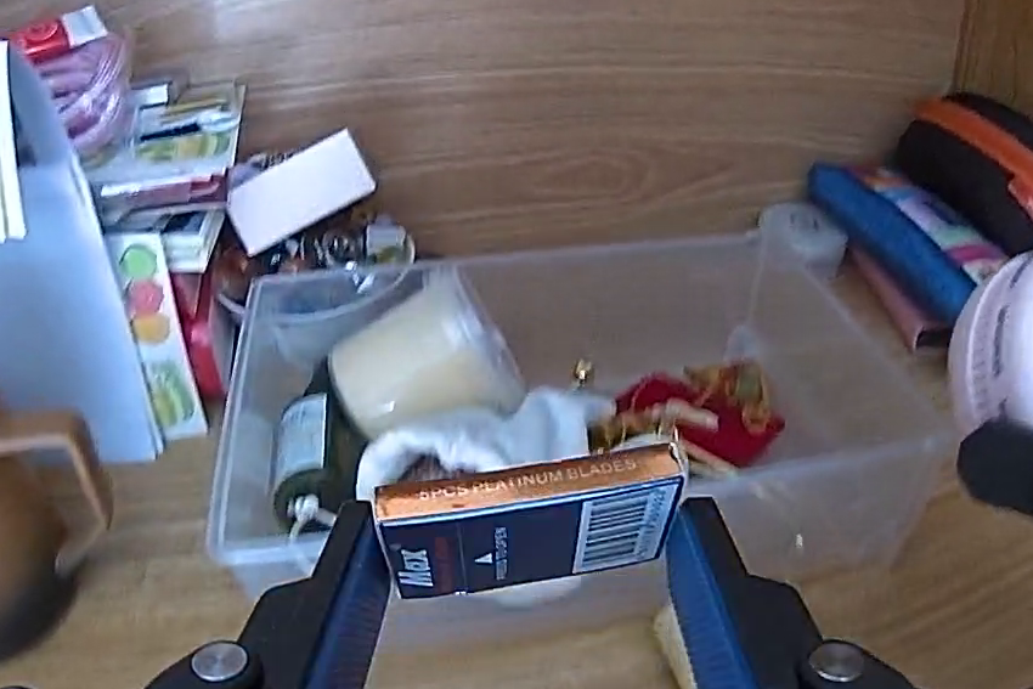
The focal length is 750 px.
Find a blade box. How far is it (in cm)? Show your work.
Location: (529, 530)
Opposite edges: (381, 549), (682, 495)
Apparent size = sqrt((682 - 381)^2 + (549 - 495)^2) = 306 px
Real size ≈ 4.6 cm
Depth = focal length * real size / apparent size = 750 * 4.6 / 306 = 11.3 cm
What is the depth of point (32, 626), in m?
0.23
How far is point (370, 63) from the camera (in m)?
0.39
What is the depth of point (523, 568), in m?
0.12
